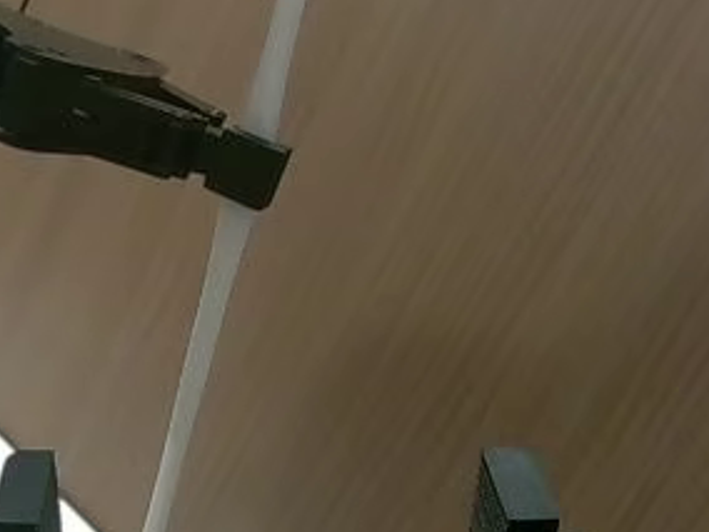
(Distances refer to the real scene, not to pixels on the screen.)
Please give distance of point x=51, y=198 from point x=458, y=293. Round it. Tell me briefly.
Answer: Approximately 15 inches.
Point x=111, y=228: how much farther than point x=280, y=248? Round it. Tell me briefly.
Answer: About 4 inches further away.
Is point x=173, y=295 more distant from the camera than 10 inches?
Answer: Yes.
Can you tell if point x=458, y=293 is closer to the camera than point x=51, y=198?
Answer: Yes.
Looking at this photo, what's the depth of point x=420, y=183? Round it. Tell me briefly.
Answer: About 22 inches.
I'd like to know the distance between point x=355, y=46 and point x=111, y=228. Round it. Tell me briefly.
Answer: Just about 9 inches.
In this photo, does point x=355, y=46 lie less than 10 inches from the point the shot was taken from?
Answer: No.
